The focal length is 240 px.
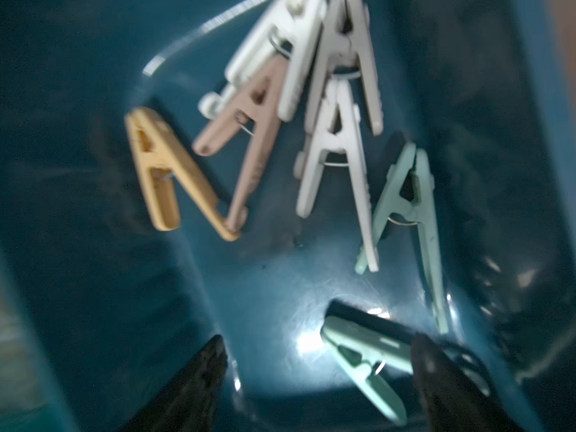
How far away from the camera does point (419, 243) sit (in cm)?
10.7

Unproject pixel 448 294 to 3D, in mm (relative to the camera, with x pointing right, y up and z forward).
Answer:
(75, -34, 106)

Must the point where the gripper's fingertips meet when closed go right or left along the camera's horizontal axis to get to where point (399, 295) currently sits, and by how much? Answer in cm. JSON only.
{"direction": "right", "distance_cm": 4.4}

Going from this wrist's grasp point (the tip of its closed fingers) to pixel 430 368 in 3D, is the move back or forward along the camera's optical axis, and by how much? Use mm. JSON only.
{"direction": "back", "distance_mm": 18}

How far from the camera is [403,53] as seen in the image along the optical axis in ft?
0.310

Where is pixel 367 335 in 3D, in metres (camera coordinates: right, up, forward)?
(0.040, -0.055, 0.118)

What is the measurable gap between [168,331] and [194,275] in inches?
1.10

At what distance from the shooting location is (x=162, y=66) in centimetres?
13.2

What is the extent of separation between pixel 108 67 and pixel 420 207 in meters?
0.157

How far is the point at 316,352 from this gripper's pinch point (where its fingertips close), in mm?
42

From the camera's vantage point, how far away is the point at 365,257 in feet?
0.350

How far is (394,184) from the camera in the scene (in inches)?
3.87

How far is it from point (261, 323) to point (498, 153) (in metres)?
0.129

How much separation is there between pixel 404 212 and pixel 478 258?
32 millimetres

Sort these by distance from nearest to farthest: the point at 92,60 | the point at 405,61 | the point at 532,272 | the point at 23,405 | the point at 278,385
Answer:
1. the point at 532,272
2. the point at 405,61
3. the point at 92,60
4. the point at 278,385
5. the point at 23,405

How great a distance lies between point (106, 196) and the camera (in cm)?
12.5

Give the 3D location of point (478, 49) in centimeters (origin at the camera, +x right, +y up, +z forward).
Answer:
(4.8, 3.9, 5.5)

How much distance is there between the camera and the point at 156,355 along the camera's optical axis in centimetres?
12.4

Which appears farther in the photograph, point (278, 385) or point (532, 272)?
point (278, 385)

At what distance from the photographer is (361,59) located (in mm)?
95

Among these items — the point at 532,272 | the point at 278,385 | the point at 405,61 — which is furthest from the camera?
the point at 278,385

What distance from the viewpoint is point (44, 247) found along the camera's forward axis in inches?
4.02

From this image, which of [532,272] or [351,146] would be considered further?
[351,146]

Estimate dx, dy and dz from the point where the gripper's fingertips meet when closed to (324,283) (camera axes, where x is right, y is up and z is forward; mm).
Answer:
(9, 16, 29)

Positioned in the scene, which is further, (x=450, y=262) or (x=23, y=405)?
(x=23, y=405)

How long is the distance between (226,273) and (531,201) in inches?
5.18

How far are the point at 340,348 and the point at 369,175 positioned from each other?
0.081 metres
